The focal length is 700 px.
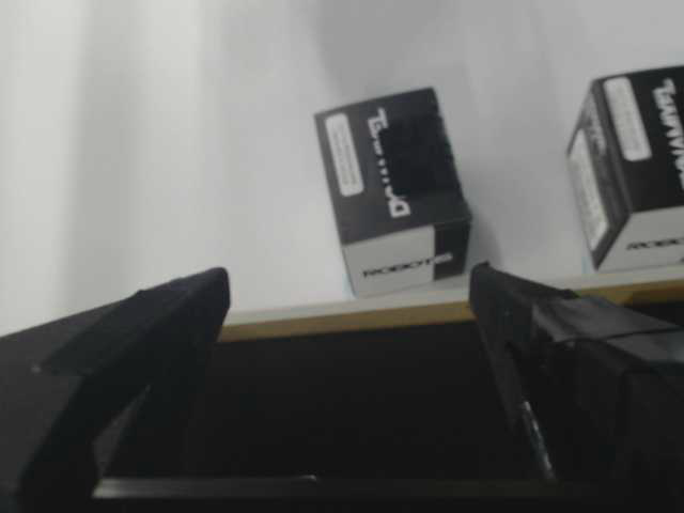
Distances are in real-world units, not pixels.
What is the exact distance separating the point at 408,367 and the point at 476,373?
37mm

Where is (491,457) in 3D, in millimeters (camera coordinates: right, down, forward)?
(80, 100, 364)

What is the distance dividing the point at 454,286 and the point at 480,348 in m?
0.108

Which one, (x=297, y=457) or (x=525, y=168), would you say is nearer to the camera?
(x=525, y=168)

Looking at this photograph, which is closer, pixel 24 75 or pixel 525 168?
pixel 525 168

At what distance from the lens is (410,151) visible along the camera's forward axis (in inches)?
10.10

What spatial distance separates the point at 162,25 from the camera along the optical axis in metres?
0.362

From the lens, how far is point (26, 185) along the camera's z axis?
1.105ft

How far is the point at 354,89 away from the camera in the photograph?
0.334m

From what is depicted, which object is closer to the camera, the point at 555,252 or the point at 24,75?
the point at 555,252

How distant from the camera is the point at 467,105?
323 millimetres

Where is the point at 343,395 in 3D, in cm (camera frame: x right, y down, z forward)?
(0.3, 7.2, 38.7)

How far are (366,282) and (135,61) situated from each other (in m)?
0.178

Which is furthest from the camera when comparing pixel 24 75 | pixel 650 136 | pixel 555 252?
pixel 24 75

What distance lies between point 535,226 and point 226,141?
0.149 meters

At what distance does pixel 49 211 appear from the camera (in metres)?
0.330

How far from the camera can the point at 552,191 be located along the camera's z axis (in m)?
0.303

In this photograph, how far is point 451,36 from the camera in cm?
33.7

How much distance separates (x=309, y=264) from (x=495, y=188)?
0.088 metres

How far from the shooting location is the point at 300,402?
388 mm

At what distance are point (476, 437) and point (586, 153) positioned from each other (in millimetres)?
166

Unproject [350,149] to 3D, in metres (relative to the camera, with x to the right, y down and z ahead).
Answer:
(0.004, -0.044, 0.260)

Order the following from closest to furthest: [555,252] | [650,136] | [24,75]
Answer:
[650,136], [555,252], [24,75]
